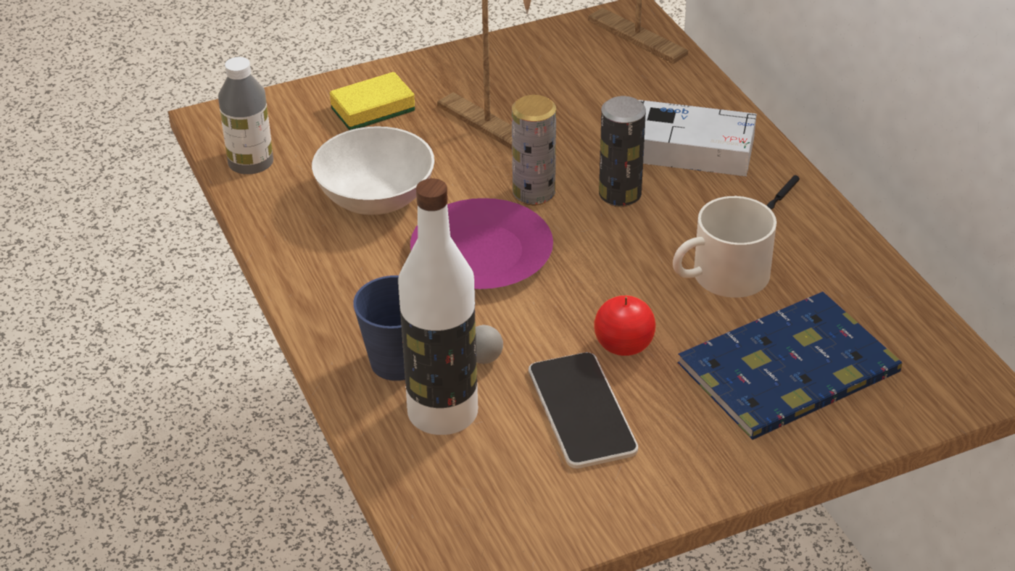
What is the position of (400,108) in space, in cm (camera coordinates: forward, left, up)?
(222.2, 14.1, 23.4)

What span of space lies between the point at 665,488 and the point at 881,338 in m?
0.341

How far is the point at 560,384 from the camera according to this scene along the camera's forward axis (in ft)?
6.005

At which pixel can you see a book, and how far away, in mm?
(788, 364), 1841 mm

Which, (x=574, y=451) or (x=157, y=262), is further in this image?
(x=157, y=262)

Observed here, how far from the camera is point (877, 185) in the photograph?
2.150 m

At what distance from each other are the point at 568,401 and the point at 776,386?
0.225 m

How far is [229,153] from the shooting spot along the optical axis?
212.6 centimetres

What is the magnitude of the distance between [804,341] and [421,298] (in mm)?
464

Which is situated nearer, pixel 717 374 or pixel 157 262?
pixel 717 374

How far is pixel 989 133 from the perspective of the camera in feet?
6.217

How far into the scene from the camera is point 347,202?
201.9 centimetres

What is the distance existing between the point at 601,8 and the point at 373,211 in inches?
22.31

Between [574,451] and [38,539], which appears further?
[38,539]

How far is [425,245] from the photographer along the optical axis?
1.647m

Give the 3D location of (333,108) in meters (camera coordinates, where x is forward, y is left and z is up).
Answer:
(2.234, 0.230, 0.235)

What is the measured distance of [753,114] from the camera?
2.157 metres

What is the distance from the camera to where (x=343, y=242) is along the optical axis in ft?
6.664

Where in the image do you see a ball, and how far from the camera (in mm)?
[488,344], 1840 mm
